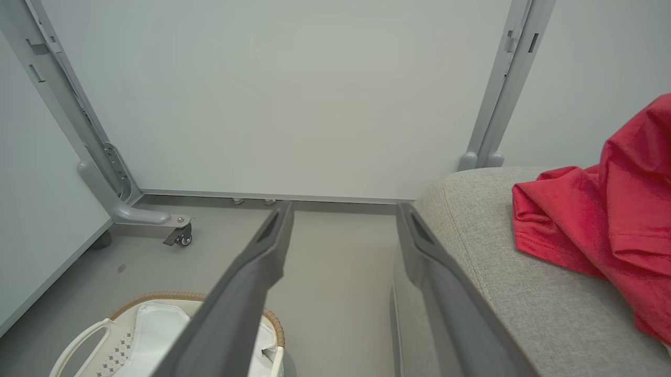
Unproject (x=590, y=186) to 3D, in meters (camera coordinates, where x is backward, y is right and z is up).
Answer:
(-0.226, 0.232, 0.000)

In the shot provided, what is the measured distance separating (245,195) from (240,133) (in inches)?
7.95

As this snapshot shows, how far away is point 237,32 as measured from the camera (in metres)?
0.51

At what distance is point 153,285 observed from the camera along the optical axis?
605mm

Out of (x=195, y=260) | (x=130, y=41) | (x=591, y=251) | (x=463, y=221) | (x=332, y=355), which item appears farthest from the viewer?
(x=195, y=260)

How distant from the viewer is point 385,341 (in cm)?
49.9

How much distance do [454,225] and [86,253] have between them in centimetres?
92.3

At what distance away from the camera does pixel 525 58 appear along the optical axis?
0.51 meters

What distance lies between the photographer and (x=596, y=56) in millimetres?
484

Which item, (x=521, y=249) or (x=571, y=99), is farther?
(x=571, y=99)

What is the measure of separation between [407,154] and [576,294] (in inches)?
18.86

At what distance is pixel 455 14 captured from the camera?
472 mm

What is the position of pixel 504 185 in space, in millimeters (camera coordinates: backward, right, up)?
(-329, 218, 2)

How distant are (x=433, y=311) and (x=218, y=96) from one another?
651 mm

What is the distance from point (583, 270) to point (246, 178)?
0.70m

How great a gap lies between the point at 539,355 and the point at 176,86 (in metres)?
0.75

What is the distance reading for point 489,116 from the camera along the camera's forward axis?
1.904ft

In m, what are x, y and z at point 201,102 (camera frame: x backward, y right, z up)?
(-0.604, -0.319, 0.201)

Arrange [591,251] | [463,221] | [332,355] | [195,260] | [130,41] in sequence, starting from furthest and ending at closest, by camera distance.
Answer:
1. [195,260]
2. [130,41]
3. [332,355]
4. [463,221]
5. [591,251]

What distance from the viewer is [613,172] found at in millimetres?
207

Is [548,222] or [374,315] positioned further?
[374,315]

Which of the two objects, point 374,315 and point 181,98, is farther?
point 181,98

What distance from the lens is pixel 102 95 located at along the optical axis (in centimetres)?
60.9
